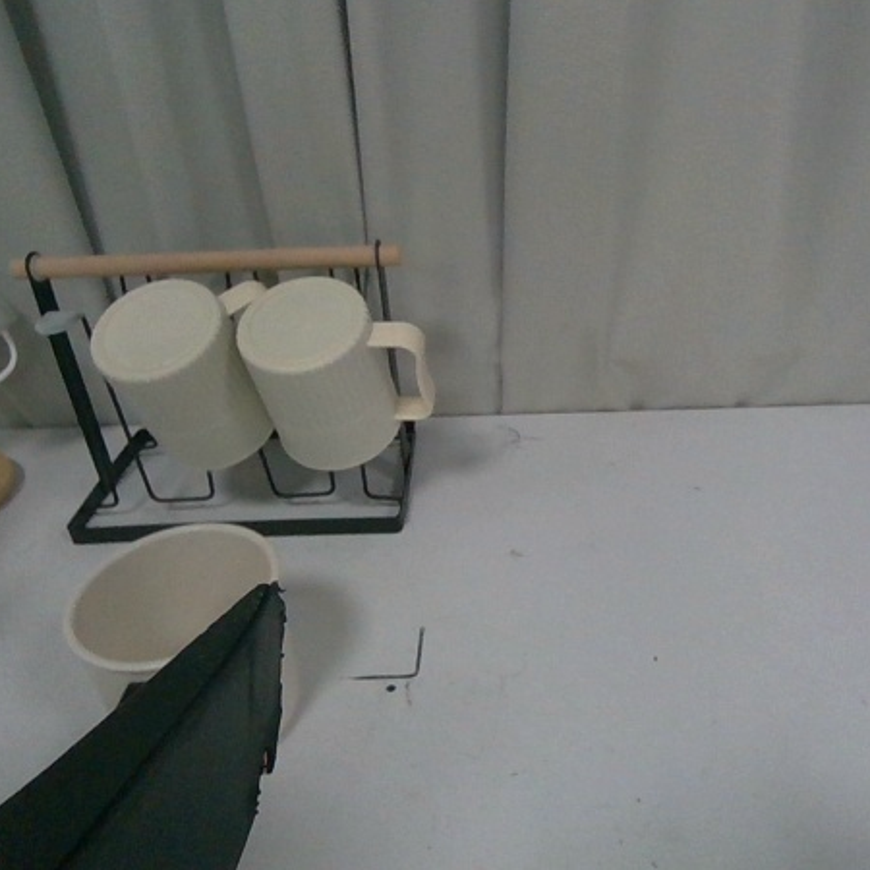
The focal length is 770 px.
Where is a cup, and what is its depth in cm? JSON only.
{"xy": [312, 343], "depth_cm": 42.3}
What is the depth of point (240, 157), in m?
0.510
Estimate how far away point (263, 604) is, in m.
0.094
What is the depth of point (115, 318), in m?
0.434
